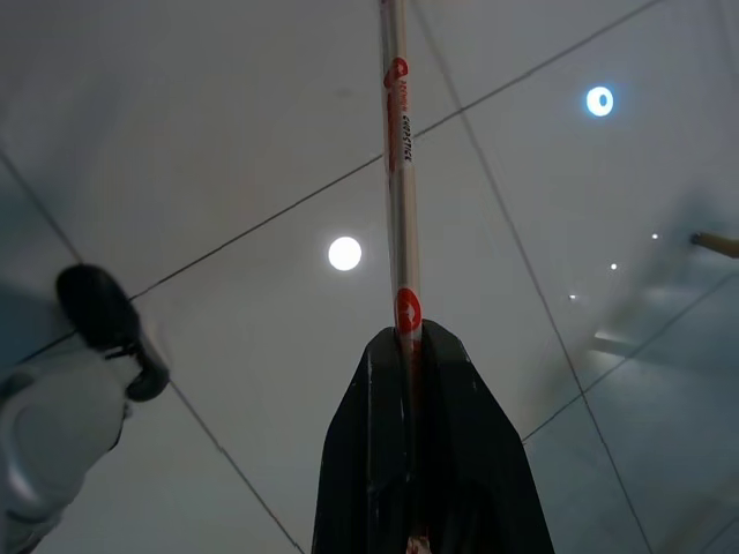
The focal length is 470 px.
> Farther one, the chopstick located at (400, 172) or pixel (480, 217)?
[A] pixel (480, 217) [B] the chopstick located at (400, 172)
A
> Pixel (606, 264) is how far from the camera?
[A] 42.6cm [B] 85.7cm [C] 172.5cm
B
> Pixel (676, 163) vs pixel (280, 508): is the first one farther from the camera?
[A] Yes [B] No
A
